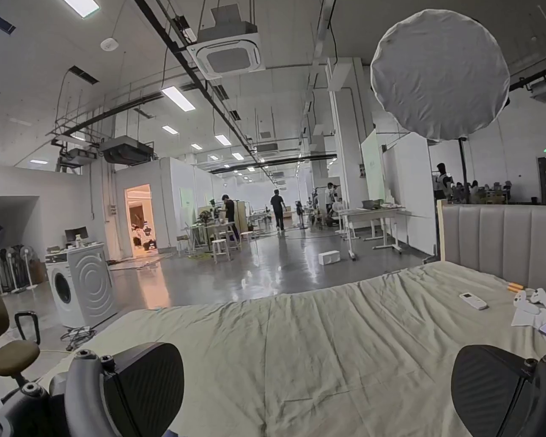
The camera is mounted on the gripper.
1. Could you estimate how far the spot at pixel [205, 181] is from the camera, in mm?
The spot at pixel [205, 181] sits about 8008 mm away.
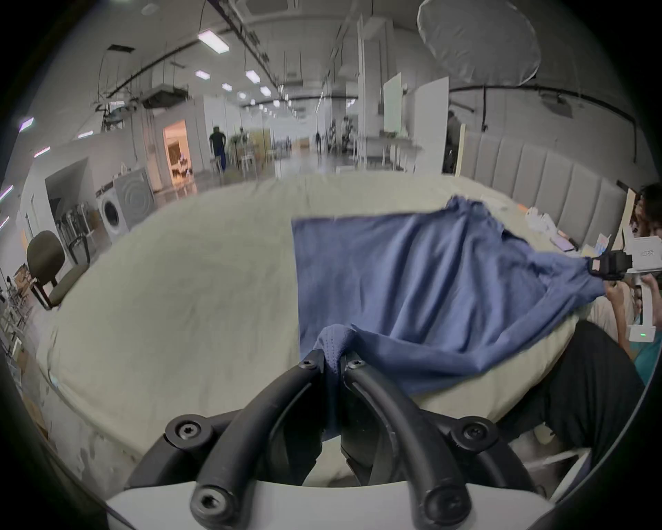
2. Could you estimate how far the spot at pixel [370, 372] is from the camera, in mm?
The spot at pixel [370, 372] sits about 78 mm away.
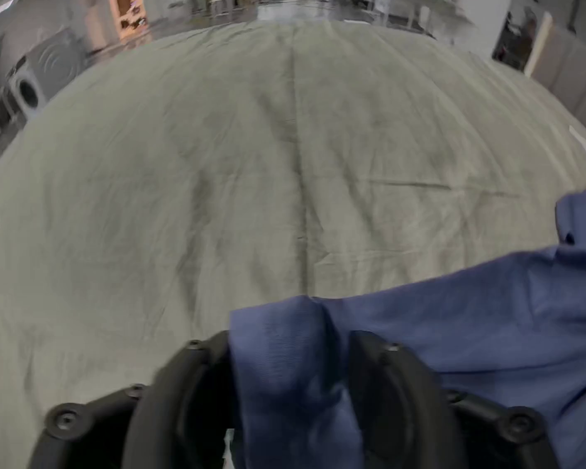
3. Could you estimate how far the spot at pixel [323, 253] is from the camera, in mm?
The spot at pixel [323, 253] sits about 129 mm away.
